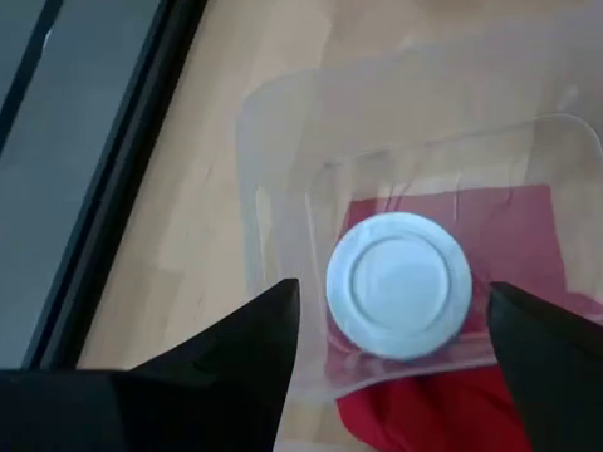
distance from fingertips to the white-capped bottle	16 millimetres
